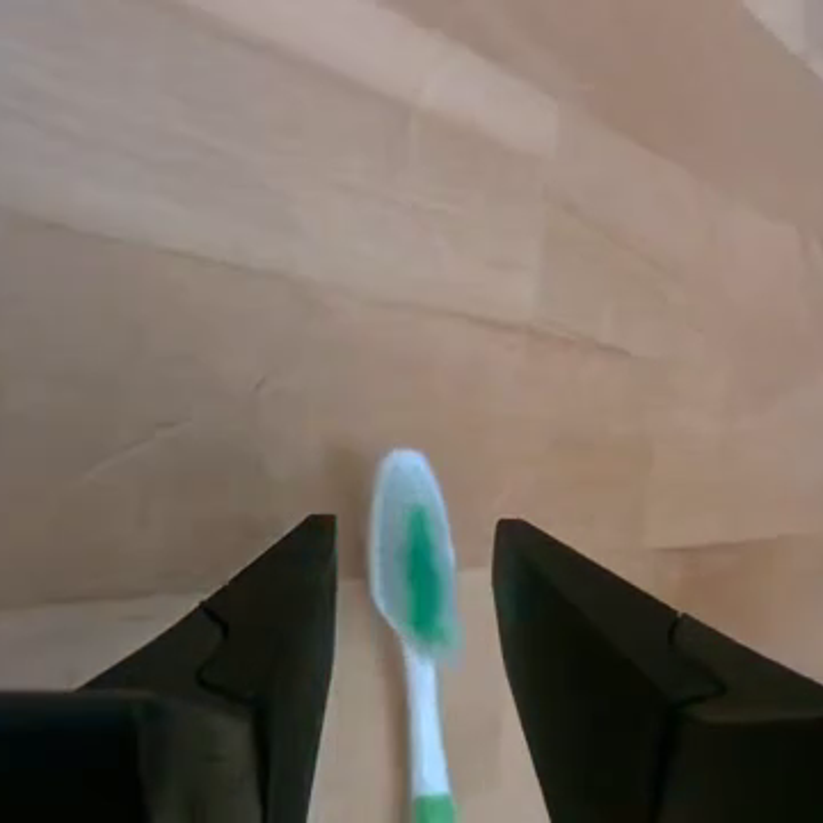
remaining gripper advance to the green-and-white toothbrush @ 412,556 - 0.6 in
